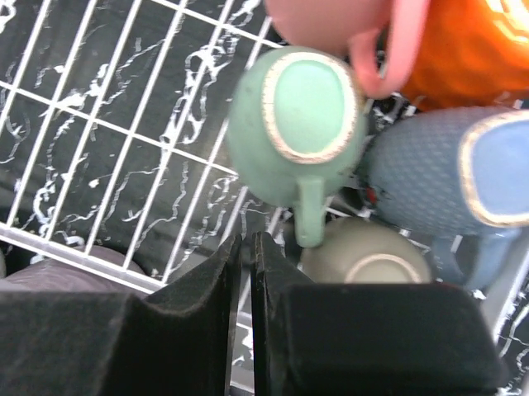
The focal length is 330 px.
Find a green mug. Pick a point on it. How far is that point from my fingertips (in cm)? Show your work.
Where the fingertips would meet: at (247, 237), depth ≈ 14.9 cm
Green mug: at (298, 124), depth ≈ 14.2 cm
Ahead = object depth - fingertip depth = 14.2 - 14.9 = -0.7 cm
Right of the fingertips ≈ 2.3 cm
Down from the fingertips ≈ -5.0 cm
Total distance = √(ahead² + right² + down²) = √((-0.7)² + 2.3² + (-5.0)²) = 5.5 cm
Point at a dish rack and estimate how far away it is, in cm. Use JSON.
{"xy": [228, 22], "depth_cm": 24.4}
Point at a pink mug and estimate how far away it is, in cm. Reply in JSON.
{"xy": [331, 26], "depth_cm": 17.1}
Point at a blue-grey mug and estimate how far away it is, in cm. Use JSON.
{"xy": [443, 175], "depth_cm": 12.5}
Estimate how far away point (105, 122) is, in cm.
24.6
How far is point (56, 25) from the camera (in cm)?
24.2
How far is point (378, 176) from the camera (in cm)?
16.7
